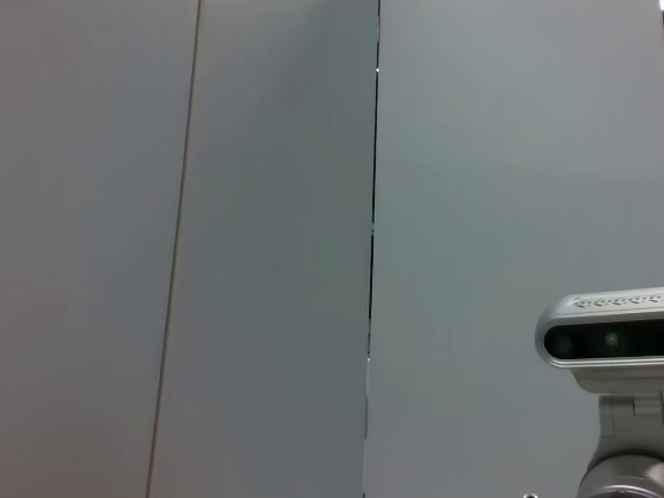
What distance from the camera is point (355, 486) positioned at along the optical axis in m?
0.905

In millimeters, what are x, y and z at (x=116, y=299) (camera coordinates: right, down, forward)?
(-169, 40, 568)

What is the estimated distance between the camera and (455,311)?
3.142 ft

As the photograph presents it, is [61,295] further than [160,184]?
No

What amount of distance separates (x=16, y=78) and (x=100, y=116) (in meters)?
0.077

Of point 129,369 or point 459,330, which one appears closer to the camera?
point 129,369

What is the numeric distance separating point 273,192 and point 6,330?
0.361 meters

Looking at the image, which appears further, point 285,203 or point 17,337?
point 285,203

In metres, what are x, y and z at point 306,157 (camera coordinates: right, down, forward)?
(-0.030, -0.110, 0.862)

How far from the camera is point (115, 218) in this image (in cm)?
57.4

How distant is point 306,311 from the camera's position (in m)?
0.833

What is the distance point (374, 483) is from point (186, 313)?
41.9cm

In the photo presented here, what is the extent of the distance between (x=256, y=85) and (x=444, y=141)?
0.343m

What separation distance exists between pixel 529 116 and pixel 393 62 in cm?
21.8

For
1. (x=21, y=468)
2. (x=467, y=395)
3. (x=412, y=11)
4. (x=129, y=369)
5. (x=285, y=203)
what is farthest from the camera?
(x=412, y=11)

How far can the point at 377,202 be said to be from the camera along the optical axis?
102.4 cm

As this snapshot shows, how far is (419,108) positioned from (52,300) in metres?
0.667

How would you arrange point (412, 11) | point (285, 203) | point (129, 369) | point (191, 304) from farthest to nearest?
1. point (412, 11)
2. point (285, 203)
3. point (191, 304)
4. point (129, 369)

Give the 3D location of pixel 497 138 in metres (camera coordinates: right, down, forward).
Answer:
(0.228, -0.153, 1.002)

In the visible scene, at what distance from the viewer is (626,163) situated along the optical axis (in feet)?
3.111

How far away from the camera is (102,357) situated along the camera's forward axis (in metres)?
0.549

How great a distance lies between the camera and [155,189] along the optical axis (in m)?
0.619

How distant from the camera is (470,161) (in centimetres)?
100.4
